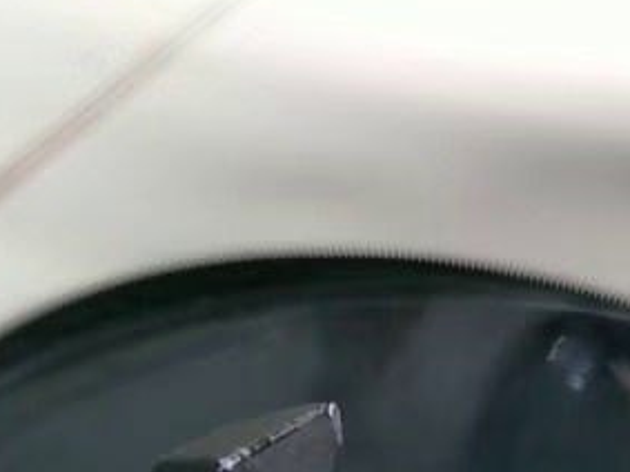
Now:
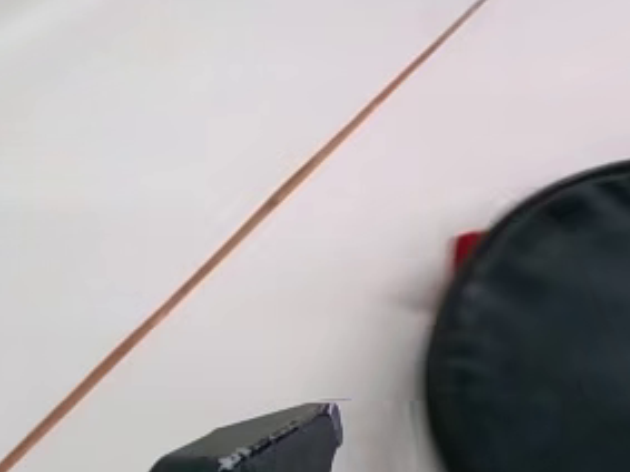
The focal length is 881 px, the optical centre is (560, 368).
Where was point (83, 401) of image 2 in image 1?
out of view
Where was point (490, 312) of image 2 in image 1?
out of view
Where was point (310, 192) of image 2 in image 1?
out of view
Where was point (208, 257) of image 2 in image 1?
out of view
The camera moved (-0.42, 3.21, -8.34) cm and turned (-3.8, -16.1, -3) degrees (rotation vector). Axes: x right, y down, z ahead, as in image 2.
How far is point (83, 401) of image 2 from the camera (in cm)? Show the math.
In image 1: out of view, so can't triangulate
Depth ≈ 25.9 cm
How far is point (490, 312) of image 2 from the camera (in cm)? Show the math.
In image 1: out of view, so can't triangulate
Depth ≈ 26.0 cm
